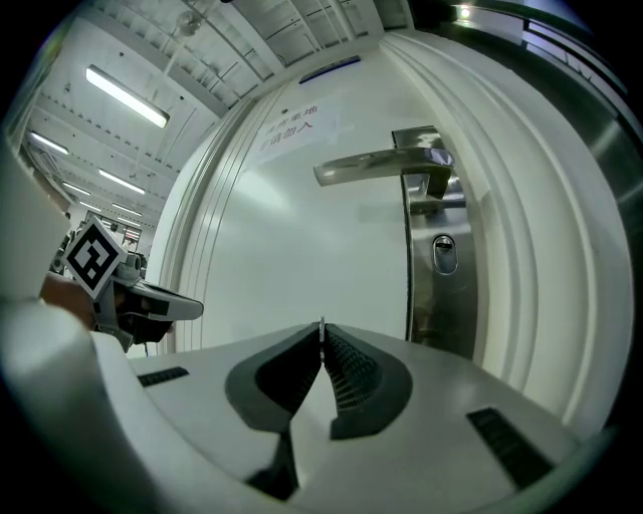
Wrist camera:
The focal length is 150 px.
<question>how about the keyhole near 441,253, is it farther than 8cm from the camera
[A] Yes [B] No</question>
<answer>A</answer>
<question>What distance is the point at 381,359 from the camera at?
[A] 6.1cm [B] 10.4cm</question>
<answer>A</answer>
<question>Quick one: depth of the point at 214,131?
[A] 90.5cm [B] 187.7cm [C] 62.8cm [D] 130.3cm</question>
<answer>A</answer>
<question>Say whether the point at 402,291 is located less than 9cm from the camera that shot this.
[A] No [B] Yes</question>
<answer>A</answer>
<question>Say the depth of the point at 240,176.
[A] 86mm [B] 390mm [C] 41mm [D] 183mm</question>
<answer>B</answer>
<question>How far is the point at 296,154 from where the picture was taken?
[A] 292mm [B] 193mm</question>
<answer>A</answer>
